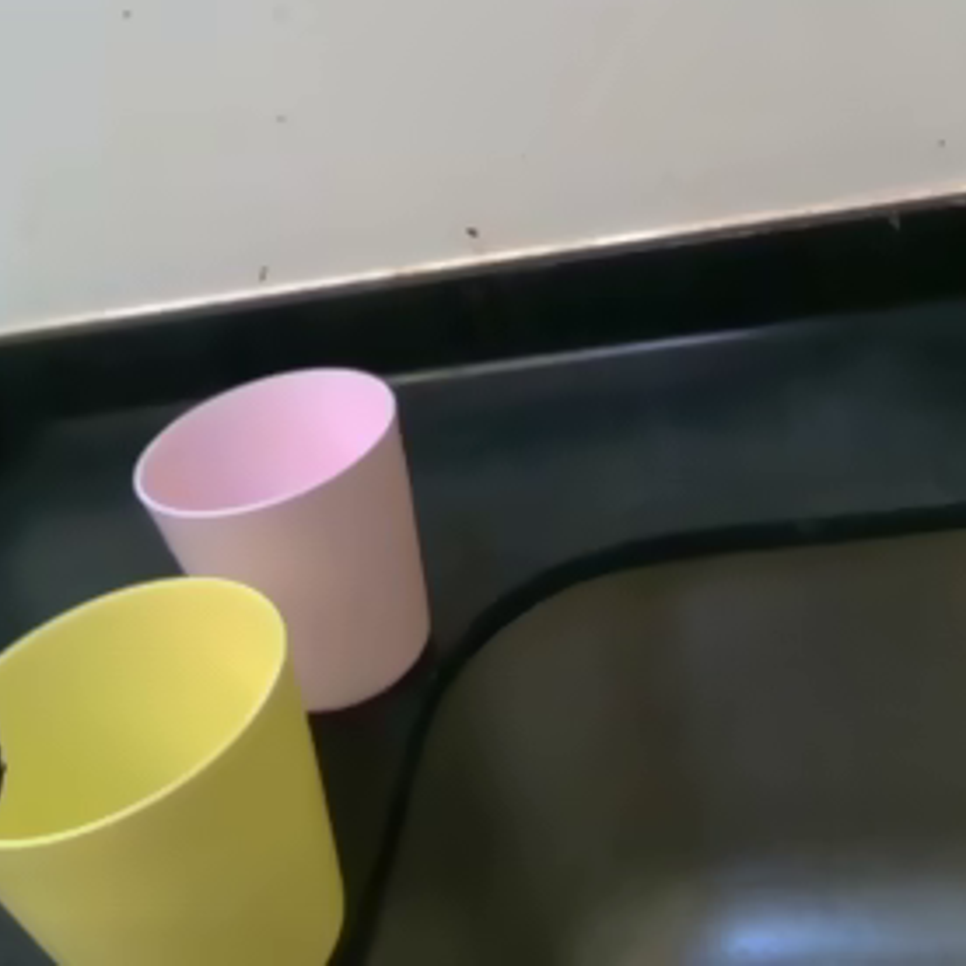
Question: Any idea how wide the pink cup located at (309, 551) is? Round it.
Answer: Something like 7 centimeters.

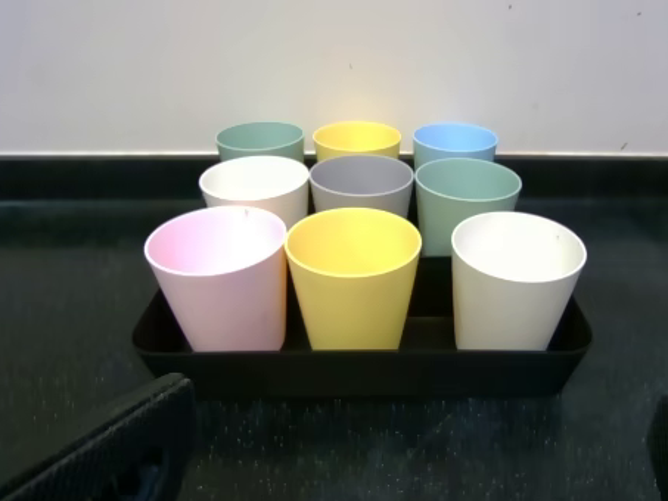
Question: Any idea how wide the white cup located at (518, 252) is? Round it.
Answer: Something like 7 centimeters.

